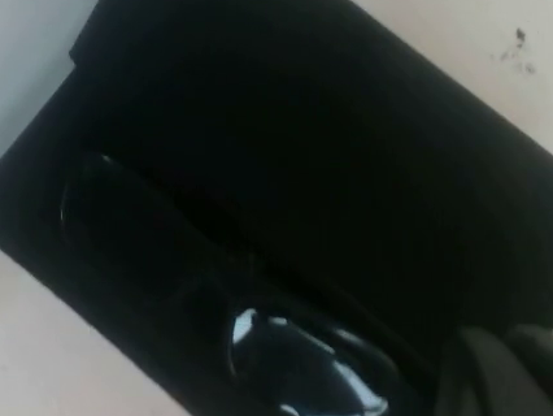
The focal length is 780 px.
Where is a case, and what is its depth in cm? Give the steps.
Location: (335, 139)
Endpoints: (85, 25), (441, 349)
Size in the image = √((441 - 85)² + (349 - 25)²) = 481 px
Actual size ≈ 14.9 cm
Distance = focal length · actual size / size in the image = 780 · 14.9 / 481 = 24.2 cm
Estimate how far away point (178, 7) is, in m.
0.241
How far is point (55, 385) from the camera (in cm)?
28.8
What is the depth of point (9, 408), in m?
0.290
